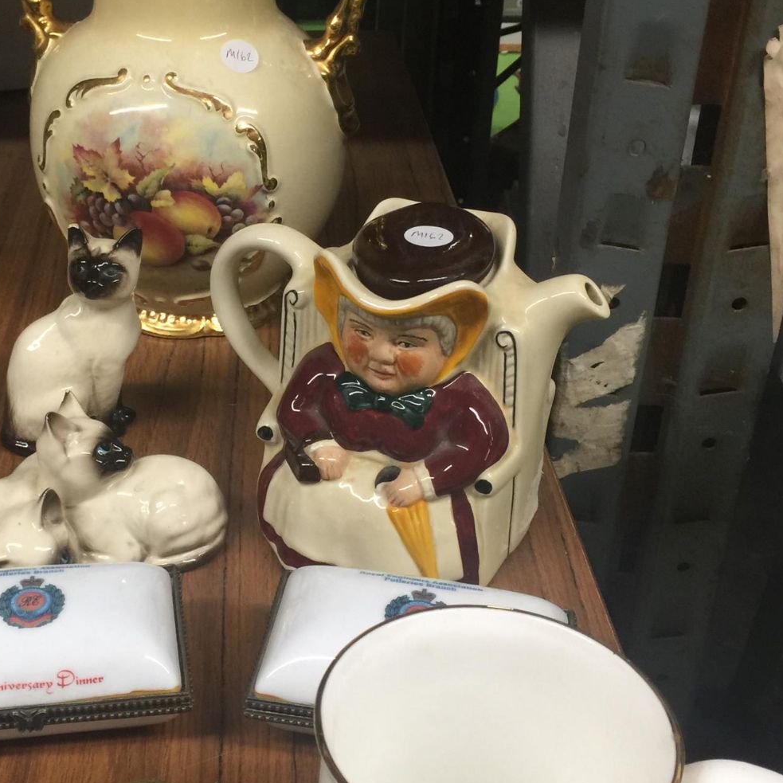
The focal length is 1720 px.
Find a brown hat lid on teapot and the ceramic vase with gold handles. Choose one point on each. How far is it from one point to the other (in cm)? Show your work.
Brown hat lid on teapot: pixel (420, 249), depth ≈ 67.8 cm
Ceramic vase with gold handles: pixel (184, 26), depth ≈ 83.1 cm
Gap in the image plane ≈ 15.7 cm
Depth gap = 83.1 - 67.8 = 15.3 cm
Straight-line distance = √(gap in the image plane² + depth gap²) = √(15.7² + 15.3²) = 21.9 cm
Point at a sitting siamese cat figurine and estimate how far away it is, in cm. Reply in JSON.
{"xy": [78, 341], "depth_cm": 77.8}
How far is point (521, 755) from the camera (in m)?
0.571
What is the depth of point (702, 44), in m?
0.757
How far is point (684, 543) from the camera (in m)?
0.933
